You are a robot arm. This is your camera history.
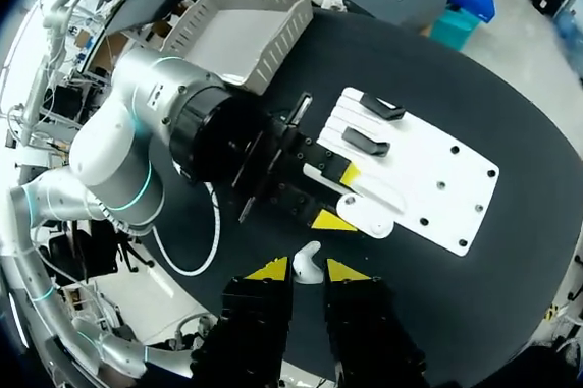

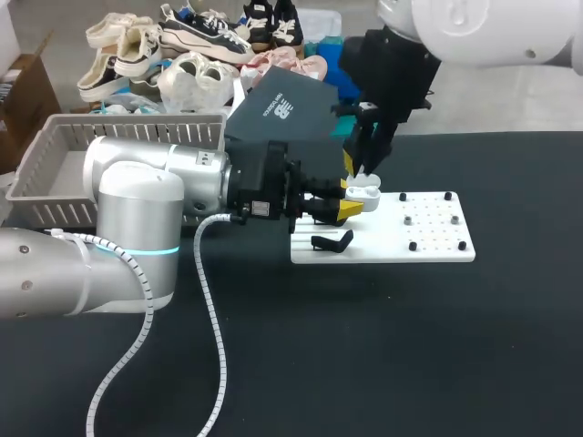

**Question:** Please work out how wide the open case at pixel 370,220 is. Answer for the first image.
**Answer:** Around 2.4 centimetres

